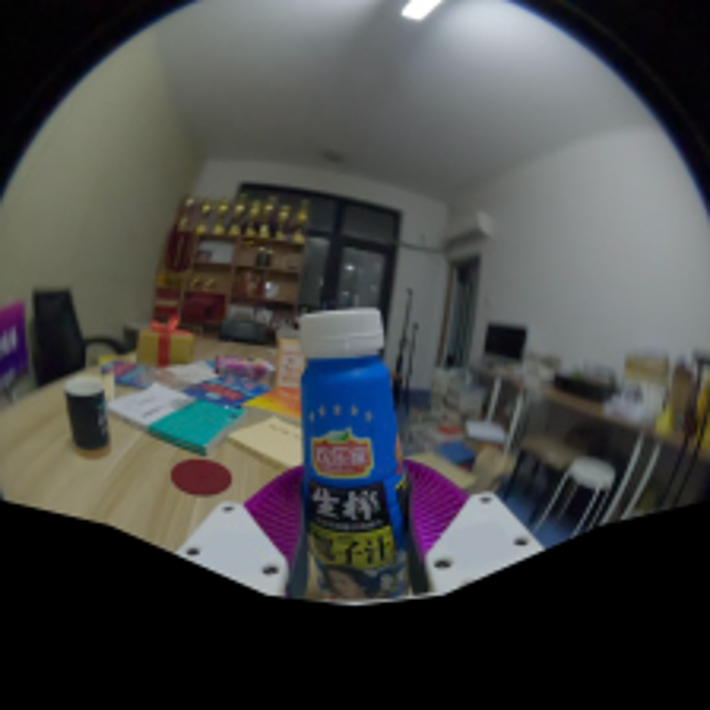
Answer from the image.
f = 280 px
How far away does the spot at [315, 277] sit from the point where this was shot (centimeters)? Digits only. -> 356
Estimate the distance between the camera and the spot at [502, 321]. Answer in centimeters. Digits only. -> 263
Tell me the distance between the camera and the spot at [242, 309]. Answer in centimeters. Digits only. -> 312
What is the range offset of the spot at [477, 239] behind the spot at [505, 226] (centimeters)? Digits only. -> 59
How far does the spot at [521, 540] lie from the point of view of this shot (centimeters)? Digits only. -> 6
